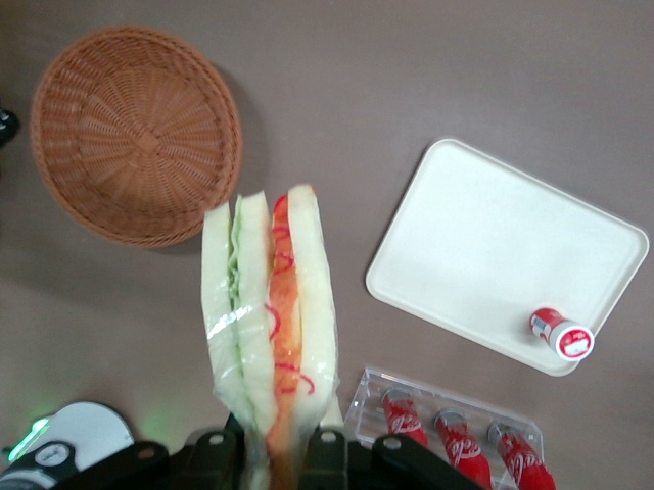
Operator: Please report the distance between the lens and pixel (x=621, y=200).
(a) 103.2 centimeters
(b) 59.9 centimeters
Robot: (b)
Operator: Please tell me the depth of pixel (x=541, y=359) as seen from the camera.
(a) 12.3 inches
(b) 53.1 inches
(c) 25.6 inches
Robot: (c)
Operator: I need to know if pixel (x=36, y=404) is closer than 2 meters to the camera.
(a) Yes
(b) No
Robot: (a)
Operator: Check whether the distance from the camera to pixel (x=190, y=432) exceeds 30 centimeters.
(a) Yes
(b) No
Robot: (a)
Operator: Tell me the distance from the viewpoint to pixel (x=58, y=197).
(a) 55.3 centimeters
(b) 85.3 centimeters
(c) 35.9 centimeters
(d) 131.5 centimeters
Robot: (a)
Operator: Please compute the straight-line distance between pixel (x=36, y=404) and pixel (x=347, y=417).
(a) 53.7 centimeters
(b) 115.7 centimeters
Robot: (a)
